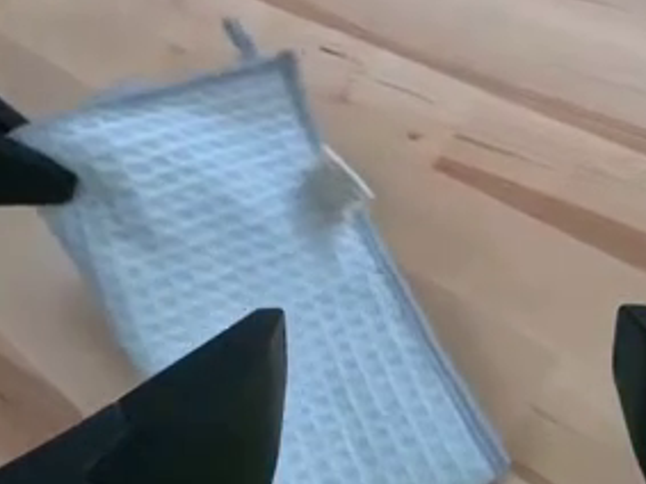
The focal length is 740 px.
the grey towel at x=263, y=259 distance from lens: 28 cm
